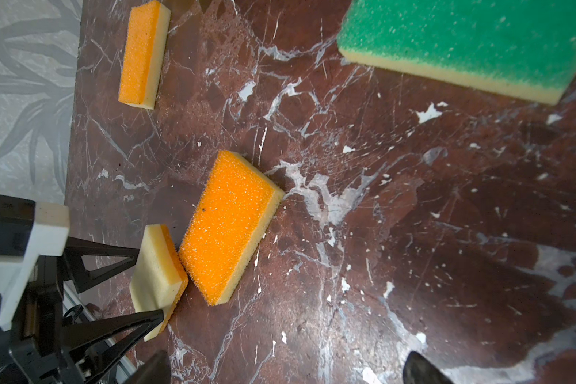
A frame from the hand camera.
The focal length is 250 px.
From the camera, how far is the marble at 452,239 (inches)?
I'd estimate 5.3 inches.
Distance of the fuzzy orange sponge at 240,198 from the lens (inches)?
Roughly 8.0 inches from the viewpoint.
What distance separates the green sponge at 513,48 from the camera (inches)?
It's 4.3 inches away.
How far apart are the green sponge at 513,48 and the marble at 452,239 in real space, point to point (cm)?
~8.6 centimeters
